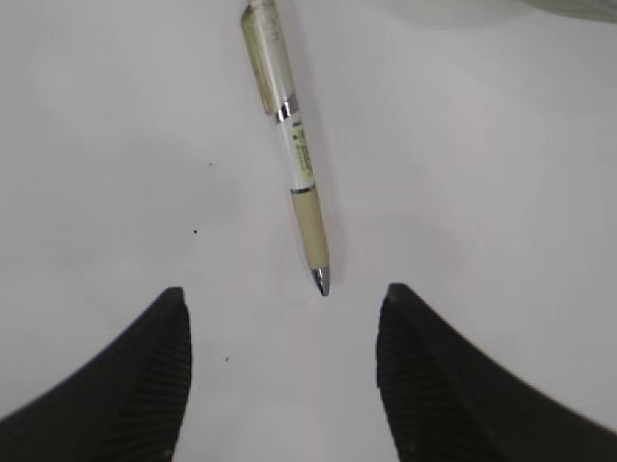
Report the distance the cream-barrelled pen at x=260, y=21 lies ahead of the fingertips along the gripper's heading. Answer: In the gripper's forward direction, the gap from the tips to the cream-barrelled pen at x=260, y=21 measures 12.0 cm.
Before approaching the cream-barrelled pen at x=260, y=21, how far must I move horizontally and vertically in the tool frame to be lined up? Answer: To line the gripper up with the cream-barrelled pen at x=260, y=21 in its own frame, it should move 0.7 cm to the left and 5.1 cm up.
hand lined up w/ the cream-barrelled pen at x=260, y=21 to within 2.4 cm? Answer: no
